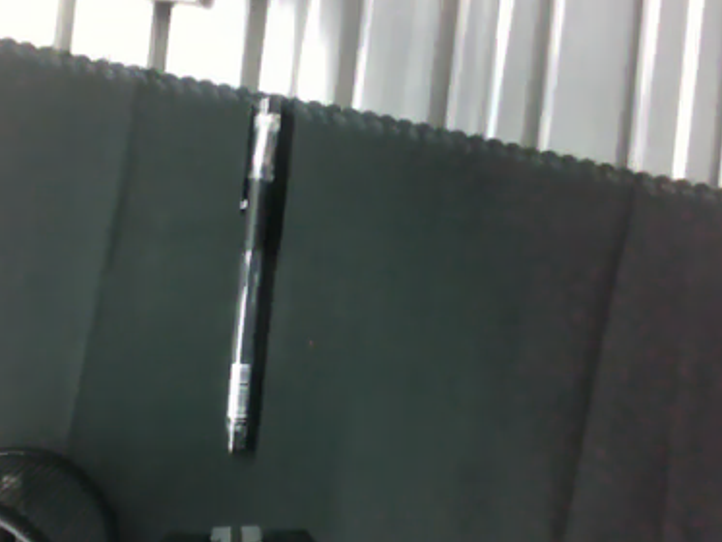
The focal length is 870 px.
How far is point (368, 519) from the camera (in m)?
0.361
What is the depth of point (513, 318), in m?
0.364
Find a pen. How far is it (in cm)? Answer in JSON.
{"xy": [248, 279], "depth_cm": 36.5}
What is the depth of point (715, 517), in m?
0.361
